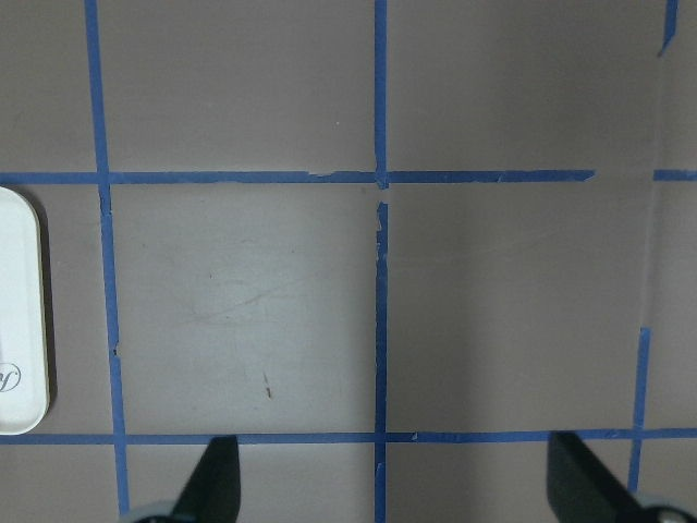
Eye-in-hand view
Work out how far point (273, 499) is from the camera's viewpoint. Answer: 19.0 inches
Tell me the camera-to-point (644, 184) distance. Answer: 17.5 inches
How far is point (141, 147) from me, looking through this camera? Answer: 17.1 inches
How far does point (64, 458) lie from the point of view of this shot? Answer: 18.7 inches
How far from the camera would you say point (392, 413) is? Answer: 18.6 inches
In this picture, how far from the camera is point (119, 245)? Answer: 17.6 inches
